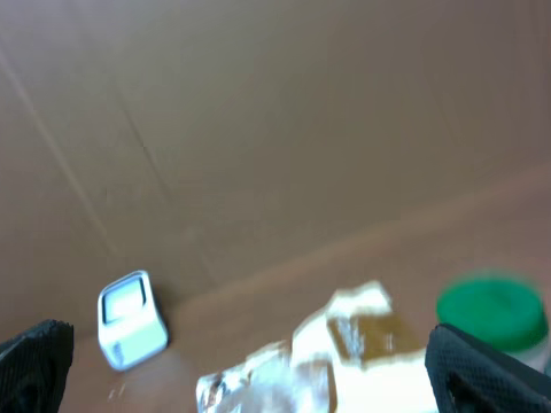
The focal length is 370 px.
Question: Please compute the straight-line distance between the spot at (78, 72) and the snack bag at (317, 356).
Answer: ~20.9 inches

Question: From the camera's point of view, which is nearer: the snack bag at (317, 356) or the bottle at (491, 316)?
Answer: the bottle

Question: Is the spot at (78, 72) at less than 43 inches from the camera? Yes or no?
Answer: yes

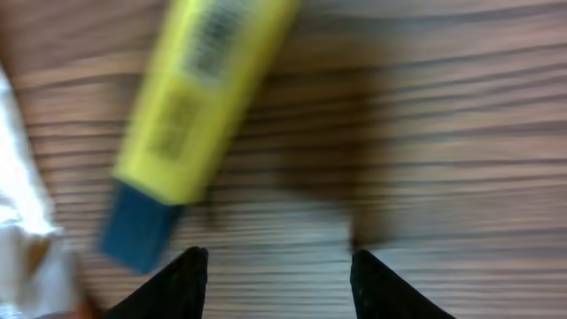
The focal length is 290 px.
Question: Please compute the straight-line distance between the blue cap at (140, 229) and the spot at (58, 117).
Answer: ~2.0 inches

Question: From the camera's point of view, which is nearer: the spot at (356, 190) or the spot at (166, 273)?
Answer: the spot at (166, 273)

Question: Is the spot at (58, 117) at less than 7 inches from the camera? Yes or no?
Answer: yes

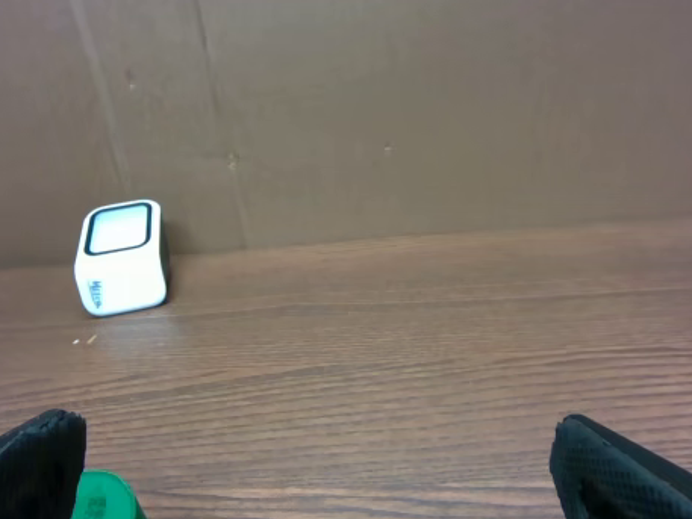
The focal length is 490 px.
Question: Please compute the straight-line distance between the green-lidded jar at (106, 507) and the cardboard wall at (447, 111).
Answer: ~19.7 inches

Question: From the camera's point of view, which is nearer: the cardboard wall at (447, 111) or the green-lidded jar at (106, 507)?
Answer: the green-lidded jar

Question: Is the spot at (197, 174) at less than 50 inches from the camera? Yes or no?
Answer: yes

